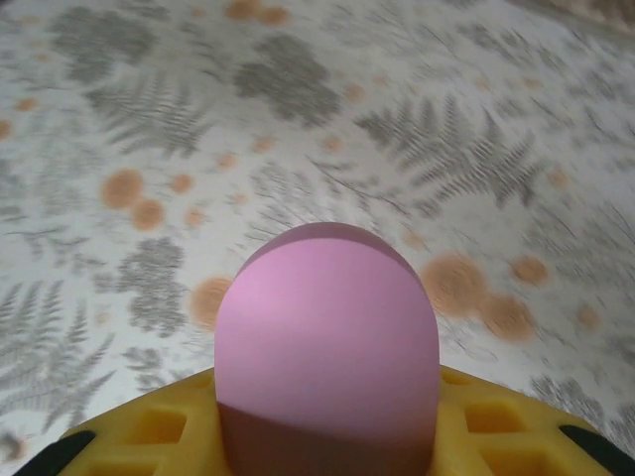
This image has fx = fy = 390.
**How far is pixel (440, 209) located from pixel (221, 191)? Measure in m. No need to be exact. Reply in plain English.**
Straight line: 0.18 m.

**How far is pixel (329, 363) located from pixel (598, 113)? Measure in m. No need to be exact. Reply in plain English.**
Straight line: 0.36 m.

**How far is pixel (68, 125) located from pixel (142, 103)? Measure in m. No need to be exact. Reply in plain English.**
Straight line: 0.08 m.

**depth from camera for pixel (221, 191)
Measure in m. No need to be exact. Reply in plain English.**
Estimated at 0.33 m.

